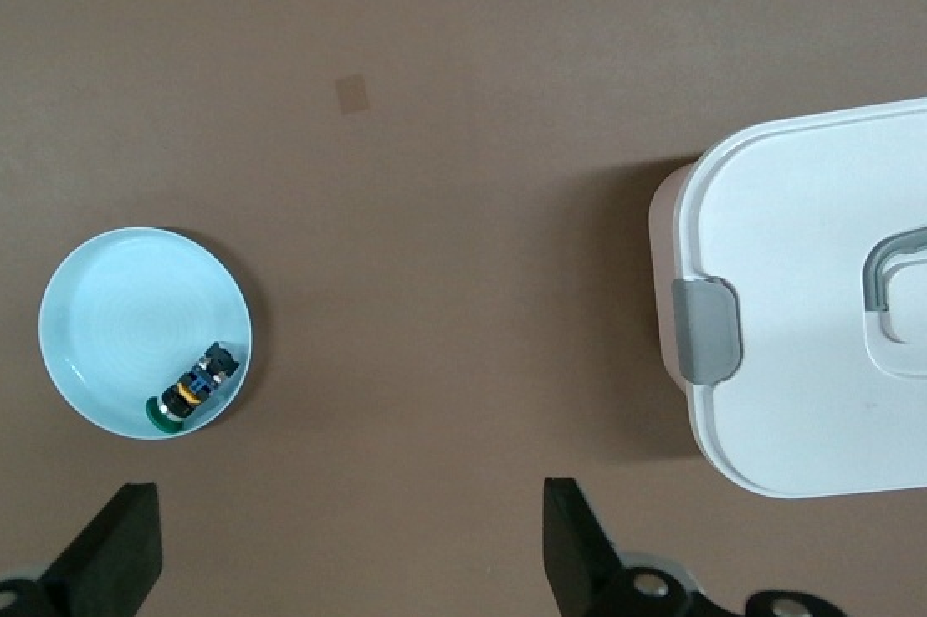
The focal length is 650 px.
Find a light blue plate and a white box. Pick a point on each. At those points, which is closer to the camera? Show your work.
Light blue plate: pixel (124, 338), depth ≈ 56.7 cm
White box: pixel (812, 306), depth ≈ 38.4 cm
Comparison: 38.4 < 56.7
Closer to the camera: white box
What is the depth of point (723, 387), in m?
0.392
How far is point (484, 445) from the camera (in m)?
0.562
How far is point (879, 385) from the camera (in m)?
0.387
